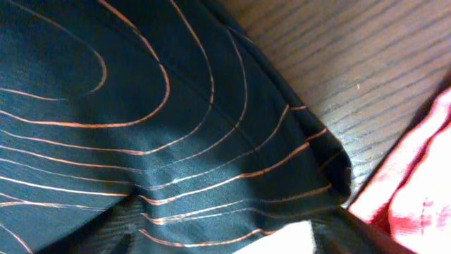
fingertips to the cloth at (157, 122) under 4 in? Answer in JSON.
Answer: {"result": true}
